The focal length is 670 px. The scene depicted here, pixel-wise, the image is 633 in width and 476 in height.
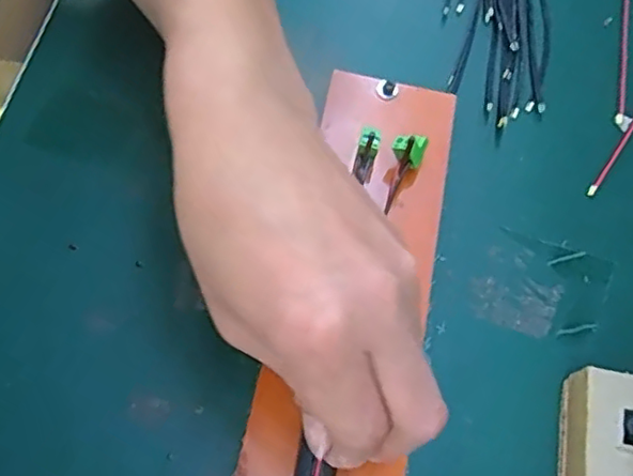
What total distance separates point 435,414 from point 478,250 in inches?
5.49

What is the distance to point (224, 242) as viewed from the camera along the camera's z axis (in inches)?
8.88

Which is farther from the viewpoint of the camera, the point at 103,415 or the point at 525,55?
the point at 525,55

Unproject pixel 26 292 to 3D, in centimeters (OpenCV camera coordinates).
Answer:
(-14.2, 2.7, 32.3)

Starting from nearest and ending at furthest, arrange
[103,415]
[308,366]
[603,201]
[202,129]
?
[308,366], [202,129], [103,415], [603,201]

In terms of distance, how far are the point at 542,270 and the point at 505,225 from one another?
0.030 m

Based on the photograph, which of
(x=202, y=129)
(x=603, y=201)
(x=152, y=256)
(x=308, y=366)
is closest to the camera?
(x=308, y=366)

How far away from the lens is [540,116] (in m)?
0.398

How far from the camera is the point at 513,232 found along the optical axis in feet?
1.187

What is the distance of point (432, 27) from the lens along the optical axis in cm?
42.3

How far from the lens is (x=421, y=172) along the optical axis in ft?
1.165

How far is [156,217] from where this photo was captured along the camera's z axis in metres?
0.341

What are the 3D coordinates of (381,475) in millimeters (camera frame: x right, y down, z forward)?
(28, 103, 291)

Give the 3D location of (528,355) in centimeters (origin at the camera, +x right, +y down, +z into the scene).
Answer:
(10.3, 5.7, 33.0)

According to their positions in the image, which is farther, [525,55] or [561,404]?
[525,55]

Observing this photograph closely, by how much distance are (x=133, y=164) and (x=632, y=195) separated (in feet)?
0.898

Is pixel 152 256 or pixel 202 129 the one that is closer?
pixel 202 129

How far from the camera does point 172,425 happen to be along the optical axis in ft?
0.990

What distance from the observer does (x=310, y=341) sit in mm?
209

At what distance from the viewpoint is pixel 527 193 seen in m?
0.376

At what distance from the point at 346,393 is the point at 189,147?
103mm

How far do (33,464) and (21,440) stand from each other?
13 millimetres

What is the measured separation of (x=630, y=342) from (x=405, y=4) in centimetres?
24.8
